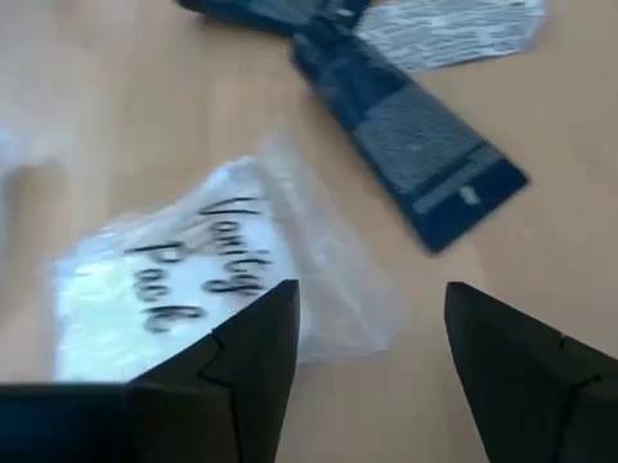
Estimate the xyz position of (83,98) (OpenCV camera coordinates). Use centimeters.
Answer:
(-11.9, -7.1, 22.9)

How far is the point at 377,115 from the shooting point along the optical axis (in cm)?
15.0

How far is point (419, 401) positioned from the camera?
11.9 cm

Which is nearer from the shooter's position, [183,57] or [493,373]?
[493,373]

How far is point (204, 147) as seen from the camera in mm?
190

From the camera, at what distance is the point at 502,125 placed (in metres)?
0.158

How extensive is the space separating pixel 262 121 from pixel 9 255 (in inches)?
4.77

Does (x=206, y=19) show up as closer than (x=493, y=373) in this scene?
No

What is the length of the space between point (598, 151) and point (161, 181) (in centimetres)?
17.3

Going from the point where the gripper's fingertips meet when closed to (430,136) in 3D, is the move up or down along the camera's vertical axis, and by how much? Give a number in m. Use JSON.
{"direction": "up", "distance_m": 0.051}

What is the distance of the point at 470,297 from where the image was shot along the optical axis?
0.303 ft

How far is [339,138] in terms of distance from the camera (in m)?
0.174

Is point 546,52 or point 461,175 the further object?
point 546,52

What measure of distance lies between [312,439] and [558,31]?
191 mm

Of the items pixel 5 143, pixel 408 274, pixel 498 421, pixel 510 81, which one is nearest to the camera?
pixel 498 421

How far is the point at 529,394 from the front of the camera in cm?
6.7

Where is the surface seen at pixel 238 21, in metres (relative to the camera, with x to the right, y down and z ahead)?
(-0.035, -0.108, 0.215)

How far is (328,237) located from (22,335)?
0.396ft

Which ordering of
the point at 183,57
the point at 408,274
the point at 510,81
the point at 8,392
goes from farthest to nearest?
the point at 183,57, the point at 510,81, the point at 408,274, the point at 8,392

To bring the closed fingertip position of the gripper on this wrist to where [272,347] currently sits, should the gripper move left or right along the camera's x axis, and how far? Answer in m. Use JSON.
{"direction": "left", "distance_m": 0.025}

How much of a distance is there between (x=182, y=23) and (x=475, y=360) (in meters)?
0.240

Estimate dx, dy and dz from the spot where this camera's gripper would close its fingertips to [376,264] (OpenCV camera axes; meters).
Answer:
(0.005, -0.006, 0.034)

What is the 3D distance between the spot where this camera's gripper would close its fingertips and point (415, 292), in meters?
0.031

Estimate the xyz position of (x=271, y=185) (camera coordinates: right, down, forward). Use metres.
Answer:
(-0.015, -0.018, 0.170)

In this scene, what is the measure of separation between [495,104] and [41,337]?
0.196 metres

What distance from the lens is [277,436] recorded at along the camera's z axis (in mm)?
86

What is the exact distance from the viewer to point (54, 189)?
199mm
